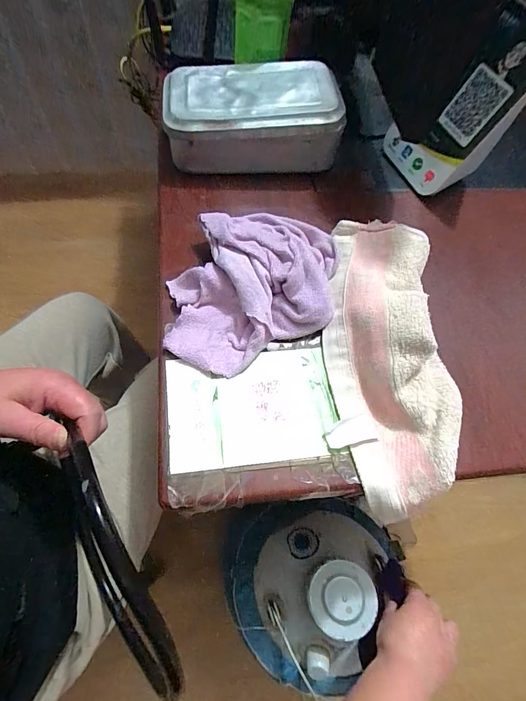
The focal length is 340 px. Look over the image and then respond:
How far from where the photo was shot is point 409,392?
28.8 cm

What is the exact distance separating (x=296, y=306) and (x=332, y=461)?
14.2cm

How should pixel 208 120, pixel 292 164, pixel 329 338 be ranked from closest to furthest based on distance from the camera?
pixel 329 338
pixel 208 120
pixel 292 164

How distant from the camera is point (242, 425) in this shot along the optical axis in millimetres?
287

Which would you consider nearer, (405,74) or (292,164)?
(292,164)

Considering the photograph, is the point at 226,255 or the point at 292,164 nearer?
the point at 226,255

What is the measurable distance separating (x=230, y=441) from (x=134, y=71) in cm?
73.6

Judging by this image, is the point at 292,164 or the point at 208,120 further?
the point at 292,164

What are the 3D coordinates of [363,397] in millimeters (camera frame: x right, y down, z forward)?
(88, 46, 310)

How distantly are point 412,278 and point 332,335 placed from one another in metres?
0.089

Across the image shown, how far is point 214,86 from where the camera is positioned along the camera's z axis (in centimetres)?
40.4

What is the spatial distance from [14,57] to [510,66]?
3.727ft

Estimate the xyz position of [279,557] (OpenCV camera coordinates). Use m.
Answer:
(0.023, 0.318, 0.497)

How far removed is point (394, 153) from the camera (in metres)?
0.457

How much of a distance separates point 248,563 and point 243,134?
0.578 m

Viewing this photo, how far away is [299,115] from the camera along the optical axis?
1.280 feet

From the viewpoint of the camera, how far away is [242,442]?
11.03 inches

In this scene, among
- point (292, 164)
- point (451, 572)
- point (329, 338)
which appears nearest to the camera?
point (329, 338)

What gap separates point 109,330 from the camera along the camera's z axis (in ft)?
2.115

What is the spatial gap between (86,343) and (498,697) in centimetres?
120.1

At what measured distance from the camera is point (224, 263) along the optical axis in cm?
32.0

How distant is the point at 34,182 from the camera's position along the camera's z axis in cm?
120.4

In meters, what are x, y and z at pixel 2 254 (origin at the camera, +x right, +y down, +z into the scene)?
(-0.907, -0.319, 1.157)
